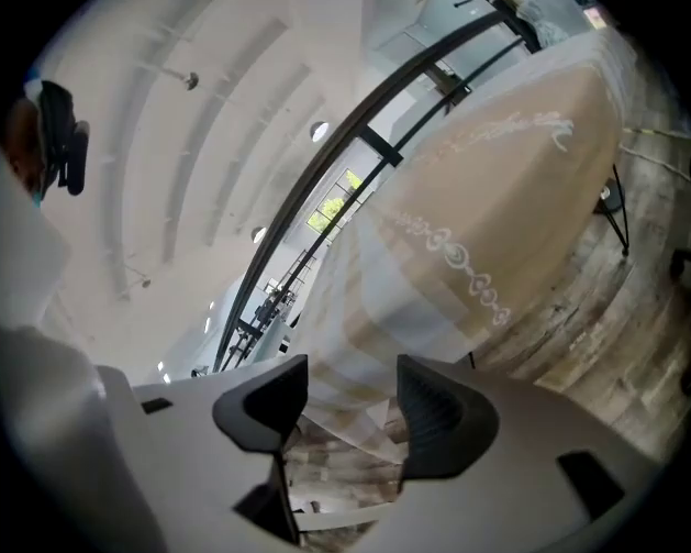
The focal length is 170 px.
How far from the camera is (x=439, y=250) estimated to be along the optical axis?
0.11 metres

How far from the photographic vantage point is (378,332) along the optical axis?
12.8 cm

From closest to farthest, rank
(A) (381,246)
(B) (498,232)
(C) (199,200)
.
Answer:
(B) (498,232)
(A) (381,246)
(C) (199,200)

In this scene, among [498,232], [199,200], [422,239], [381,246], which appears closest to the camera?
[498,232]

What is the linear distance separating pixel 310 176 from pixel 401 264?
2.112 ft

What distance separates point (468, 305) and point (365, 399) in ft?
0.55

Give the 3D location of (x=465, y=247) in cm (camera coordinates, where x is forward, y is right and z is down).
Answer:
(9.5, 7.9, -1.9)

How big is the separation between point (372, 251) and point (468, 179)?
0.13 m

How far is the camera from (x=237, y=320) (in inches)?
39.97

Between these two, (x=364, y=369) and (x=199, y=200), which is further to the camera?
(x=199, y=200)

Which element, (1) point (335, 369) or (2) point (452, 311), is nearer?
(2) point (452, 311)

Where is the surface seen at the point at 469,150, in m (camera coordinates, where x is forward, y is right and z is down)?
(0.144, 0.150, -0.154)

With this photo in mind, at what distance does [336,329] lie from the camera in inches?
6.40

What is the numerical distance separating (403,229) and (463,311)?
10.5 cm

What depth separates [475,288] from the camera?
0.332 feet

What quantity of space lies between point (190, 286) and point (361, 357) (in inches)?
190.00

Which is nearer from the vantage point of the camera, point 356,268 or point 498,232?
point 498,232

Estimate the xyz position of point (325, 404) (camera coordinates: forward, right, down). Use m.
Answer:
(0.198, -0.028, 0.178)

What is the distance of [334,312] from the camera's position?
196 millimetres

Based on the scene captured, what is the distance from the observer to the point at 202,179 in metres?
2.36

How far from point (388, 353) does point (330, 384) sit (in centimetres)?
8.5

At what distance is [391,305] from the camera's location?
122 mm

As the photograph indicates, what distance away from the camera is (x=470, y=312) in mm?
110
